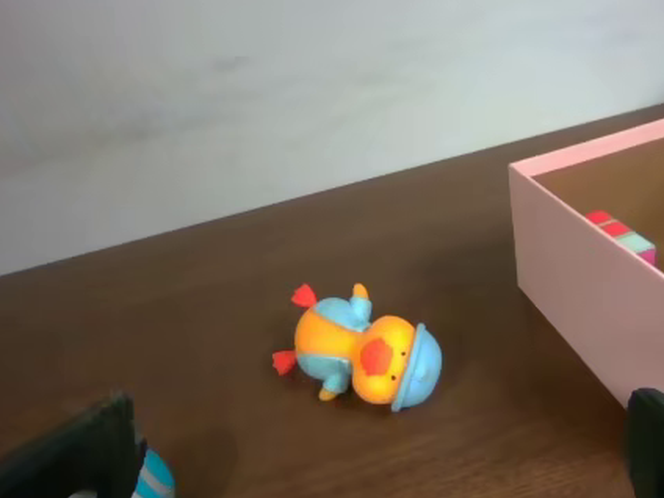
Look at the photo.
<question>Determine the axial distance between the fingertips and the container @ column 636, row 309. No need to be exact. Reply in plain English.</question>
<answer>Close to 5 in.</answer>
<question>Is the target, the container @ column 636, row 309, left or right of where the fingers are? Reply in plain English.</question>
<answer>It's right for the container @ column 636, row 309.</answer>
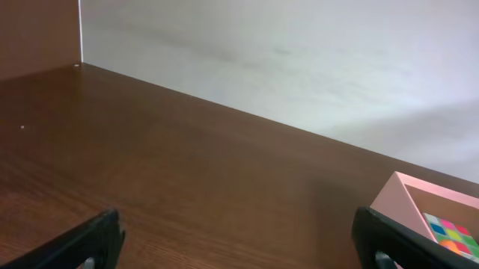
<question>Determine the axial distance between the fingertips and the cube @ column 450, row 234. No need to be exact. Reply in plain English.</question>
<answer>Close to 6 in.</answer>
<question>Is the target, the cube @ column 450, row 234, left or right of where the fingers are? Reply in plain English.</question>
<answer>It's right for the cube @ column 450, row 234.</answer>
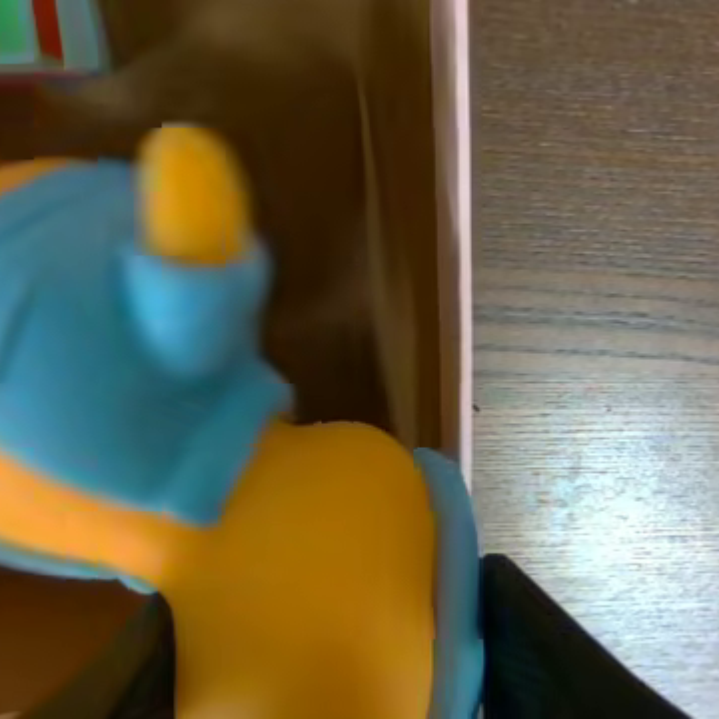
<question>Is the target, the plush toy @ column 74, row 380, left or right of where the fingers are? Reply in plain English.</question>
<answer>It's left for the plush toy @ column 74, row 380.</answer>
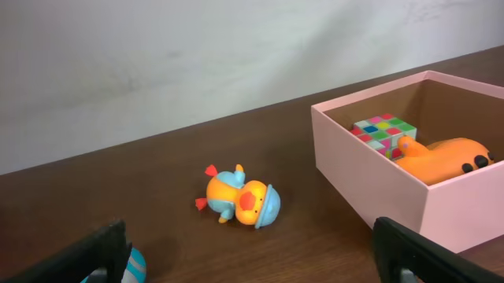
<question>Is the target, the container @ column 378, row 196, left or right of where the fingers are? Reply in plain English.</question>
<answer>It's right for the container @ column 378, row 196.</answer>
